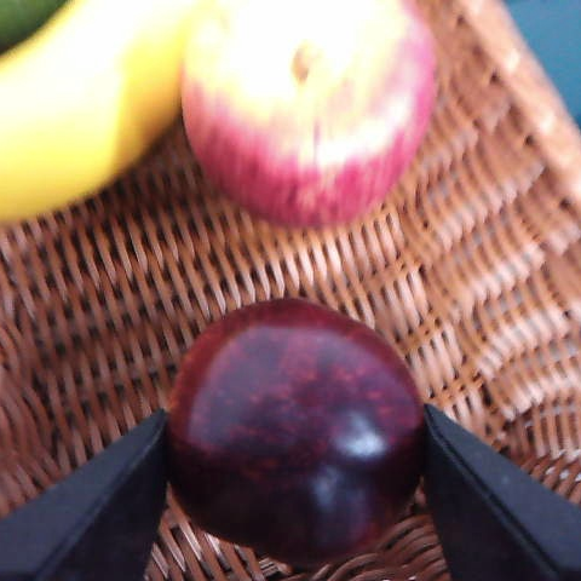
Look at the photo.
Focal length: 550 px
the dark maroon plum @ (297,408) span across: 5.1 cm
